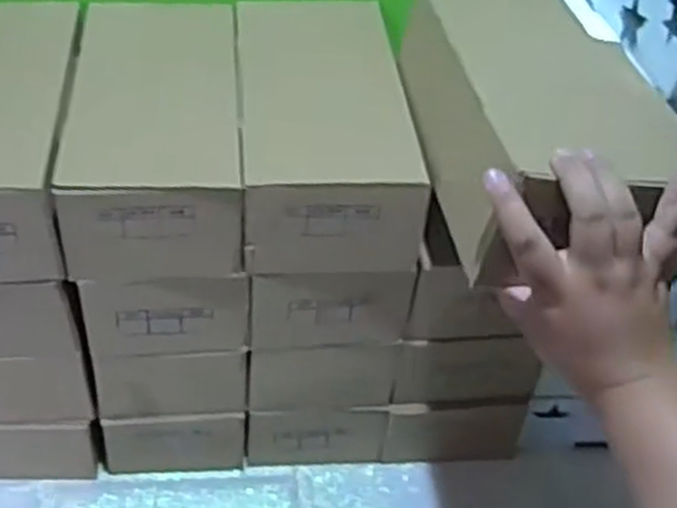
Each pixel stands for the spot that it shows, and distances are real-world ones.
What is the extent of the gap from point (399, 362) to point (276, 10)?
35.3cm

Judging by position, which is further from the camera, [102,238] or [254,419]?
[254,419]

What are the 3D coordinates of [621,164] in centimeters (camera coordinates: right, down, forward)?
(16.6, -5.4, 52.2)

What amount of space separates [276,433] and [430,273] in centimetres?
25.2

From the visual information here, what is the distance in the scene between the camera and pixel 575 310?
20.11 inches

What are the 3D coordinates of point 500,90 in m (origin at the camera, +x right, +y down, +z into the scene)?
(0.105, -0.108, 0.565)

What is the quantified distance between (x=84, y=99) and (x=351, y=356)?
0.335 m

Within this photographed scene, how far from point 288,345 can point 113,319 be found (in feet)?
0.528

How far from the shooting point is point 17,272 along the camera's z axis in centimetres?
64.3

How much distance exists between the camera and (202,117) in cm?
67.1

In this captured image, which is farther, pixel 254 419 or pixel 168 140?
pixel 254 419

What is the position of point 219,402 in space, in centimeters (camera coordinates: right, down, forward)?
(-11.8, 14.2, 81.8)

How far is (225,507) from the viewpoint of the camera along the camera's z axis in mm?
865

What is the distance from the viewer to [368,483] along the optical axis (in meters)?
0.910

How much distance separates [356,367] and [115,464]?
10.86 inches

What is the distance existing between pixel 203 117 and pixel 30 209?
0.158 meters

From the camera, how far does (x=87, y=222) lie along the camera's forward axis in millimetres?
622

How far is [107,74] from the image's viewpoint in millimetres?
704

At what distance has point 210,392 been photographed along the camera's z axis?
31.67 inches

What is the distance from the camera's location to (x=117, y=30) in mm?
752
